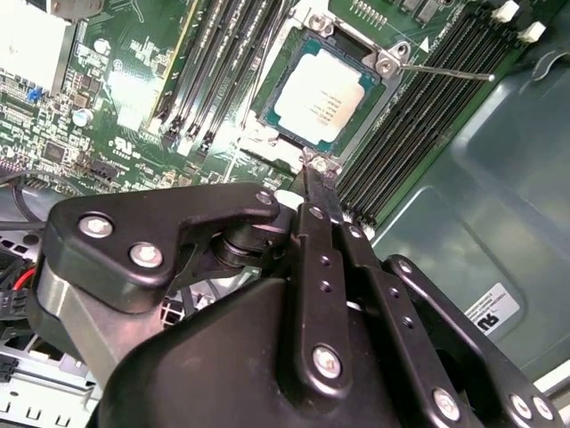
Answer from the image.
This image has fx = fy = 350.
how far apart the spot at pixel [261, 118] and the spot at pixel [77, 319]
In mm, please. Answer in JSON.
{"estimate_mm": 168}
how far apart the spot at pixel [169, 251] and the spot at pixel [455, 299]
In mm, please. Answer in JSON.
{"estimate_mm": 154}
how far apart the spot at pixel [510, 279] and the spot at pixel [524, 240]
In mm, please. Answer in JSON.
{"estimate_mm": 19}
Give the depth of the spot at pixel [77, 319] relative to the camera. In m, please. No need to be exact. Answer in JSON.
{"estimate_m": 0.07}
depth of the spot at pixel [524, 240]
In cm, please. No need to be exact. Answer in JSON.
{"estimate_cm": 16}
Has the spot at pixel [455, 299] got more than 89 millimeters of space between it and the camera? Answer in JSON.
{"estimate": true}
